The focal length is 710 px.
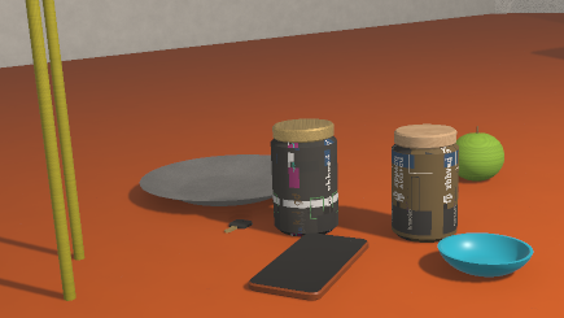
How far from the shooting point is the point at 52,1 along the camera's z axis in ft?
2.403

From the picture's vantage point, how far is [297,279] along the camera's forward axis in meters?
0.705

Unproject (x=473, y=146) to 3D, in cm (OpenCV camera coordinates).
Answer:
(26.3, -1.7, 102.2)

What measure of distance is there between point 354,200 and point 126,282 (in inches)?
14.55

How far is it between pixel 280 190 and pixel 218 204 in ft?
0.498

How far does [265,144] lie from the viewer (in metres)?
1.353

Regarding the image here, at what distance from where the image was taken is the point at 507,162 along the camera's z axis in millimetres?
1146

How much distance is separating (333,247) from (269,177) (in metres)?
0.331

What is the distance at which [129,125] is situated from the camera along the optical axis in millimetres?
1624

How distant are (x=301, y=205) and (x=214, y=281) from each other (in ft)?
0.515

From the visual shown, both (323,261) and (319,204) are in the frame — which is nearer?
(323,261)

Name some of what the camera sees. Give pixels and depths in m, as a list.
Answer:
- phone (309, 266): 0.737 m
- plate (214, 181): 1.096 m
- jar (424, 182): 0.795 m

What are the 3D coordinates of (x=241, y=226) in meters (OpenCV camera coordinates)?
(-0.050, 0.084, 0.883)

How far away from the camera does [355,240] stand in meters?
0.807

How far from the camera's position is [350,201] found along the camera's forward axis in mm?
978

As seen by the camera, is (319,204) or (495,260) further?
(319,204)

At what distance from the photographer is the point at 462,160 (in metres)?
1.028
